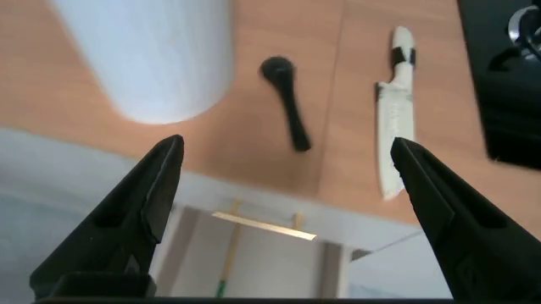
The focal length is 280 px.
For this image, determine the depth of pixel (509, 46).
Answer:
43.5 cm.
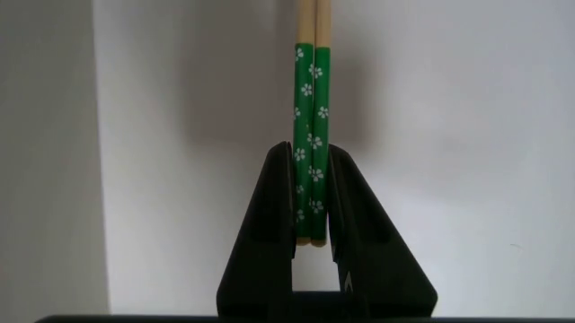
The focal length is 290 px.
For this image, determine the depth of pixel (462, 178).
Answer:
16.8 cm.
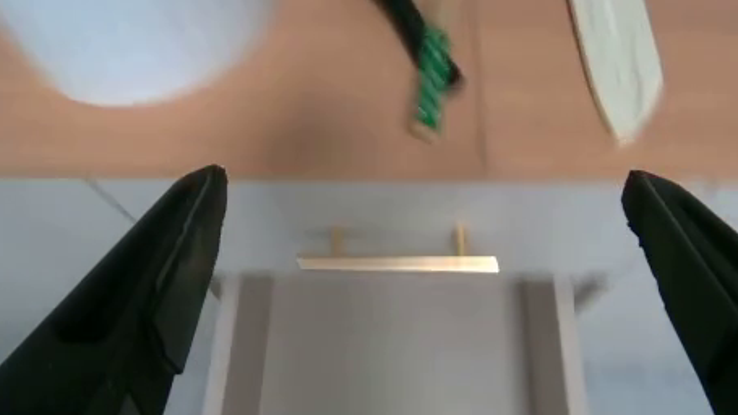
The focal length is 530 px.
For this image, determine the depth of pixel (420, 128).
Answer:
30.1 cm.
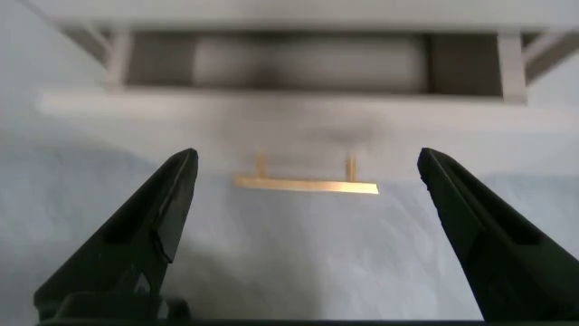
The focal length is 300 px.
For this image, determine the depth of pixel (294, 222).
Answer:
72.5 cm.
